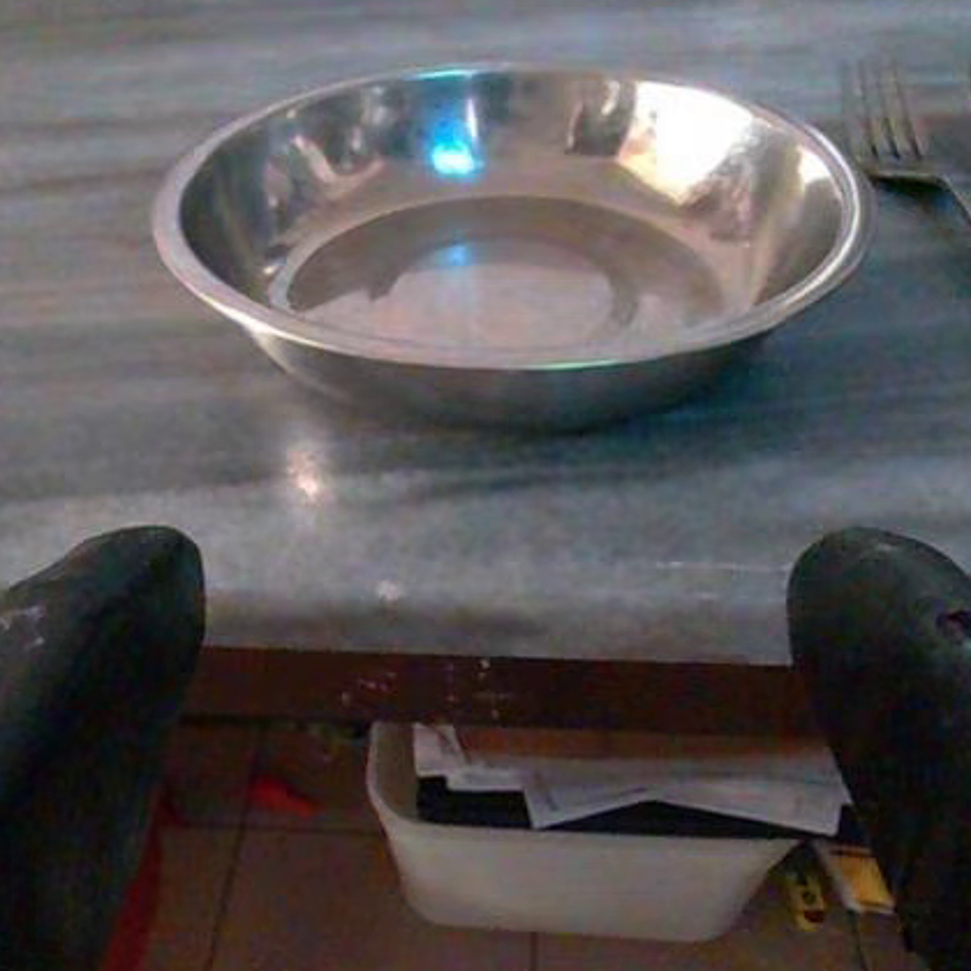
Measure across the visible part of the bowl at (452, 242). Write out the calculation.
Actual size ~ 13.5 cm
Opposite edges: (152, 224), (852, 268)
Size in the image = sqrt((852 - 152)**2 + (268 - 224)**2) = 701 px
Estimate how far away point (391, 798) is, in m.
0.698
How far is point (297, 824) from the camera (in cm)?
89.7
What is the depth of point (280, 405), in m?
0.192
